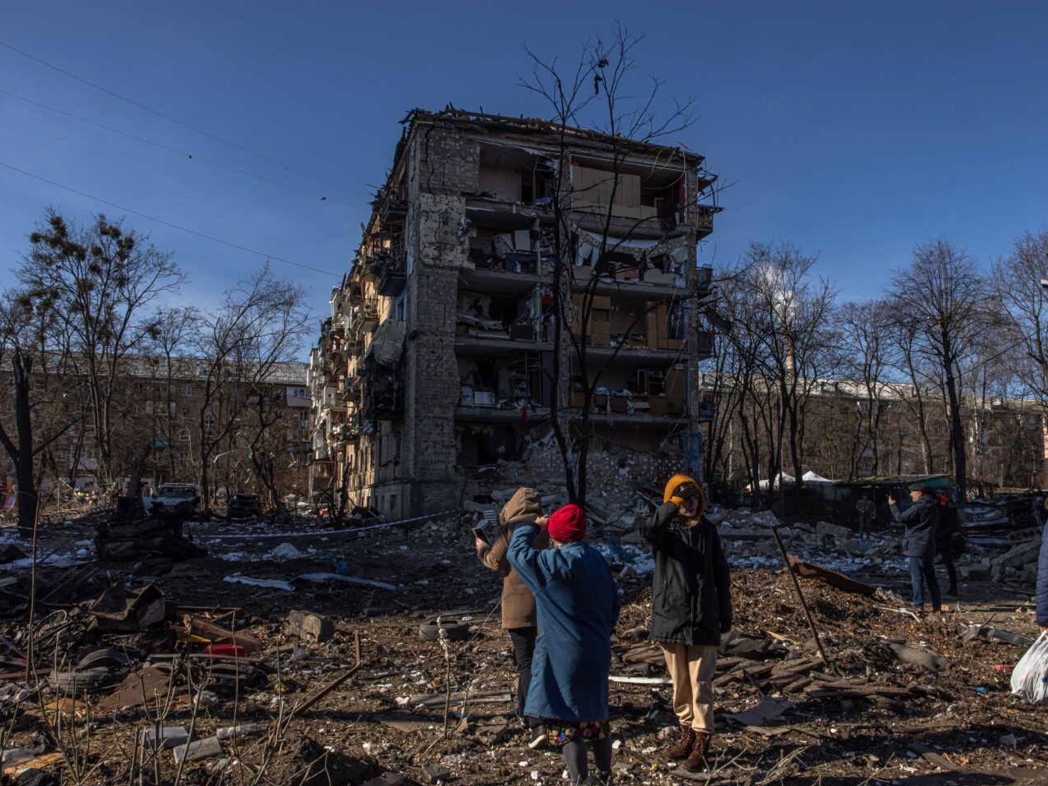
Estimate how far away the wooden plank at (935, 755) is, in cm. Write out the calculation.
Edges: (910, 741), (957, 770)
Physical size ≈ 34.7 cm
Size in pixels = √((957 − 910)² + (770 − 741)²) = 55 px
Focal length ≈ 780 px
Depth = focal length × physical size ÷ size in pixels = 780 × 34.7 ÷ 55 = 492.1 cm
